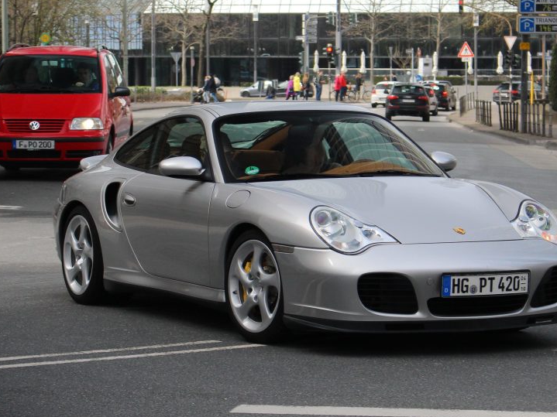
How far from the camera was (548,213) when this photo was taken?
8057 millimetres

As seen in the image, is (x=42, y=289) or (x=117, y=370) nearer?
(x=117, y=370)

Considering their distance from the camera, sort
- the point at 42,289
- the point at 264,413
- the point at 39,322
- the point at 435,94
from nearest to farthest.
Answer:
the point at 264,413
the point at 39,322
the point at 42,289
the point at 435,94

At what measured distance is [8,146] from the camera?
810 inches

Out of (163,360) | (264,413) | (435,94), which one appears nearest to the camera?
(264,413)

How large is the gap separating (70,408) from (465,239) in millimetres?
2382

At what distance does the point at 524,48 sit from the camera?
43022mm

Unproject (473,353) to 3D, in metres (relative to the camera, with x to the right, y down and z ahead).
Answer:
(1.03, 0.77, 7.49)

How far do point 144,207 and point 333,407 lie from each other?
115 inches

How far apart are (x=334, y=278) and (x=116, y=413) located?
161 centimetres

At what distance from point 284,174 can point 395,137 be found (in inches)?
36.4

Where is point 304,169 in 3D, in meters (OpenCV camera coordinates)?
(0.15, -0.22, 8.25)

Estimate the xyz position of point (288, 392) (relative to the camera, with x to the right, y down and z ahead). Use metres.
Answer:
(0.05, 0.83, 6.45)

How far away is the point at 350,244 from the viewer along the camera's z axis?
24.0ft

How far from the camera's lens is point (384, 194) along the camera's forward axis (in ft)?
25.5

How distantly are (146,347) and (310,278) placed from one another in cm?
106

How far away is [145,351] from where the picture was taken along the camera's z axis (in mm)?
7610

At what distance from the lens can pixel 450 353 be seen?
751 centimetres

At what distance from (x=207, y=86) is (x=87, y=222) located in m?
47.8

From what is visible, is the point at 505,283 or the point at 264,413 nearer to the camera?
the point at 264,413

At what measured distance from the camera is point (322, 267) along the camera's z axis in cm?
725

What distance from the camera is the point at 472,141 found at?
36552 mm

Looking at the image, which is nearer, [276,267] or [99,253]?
[276,267]
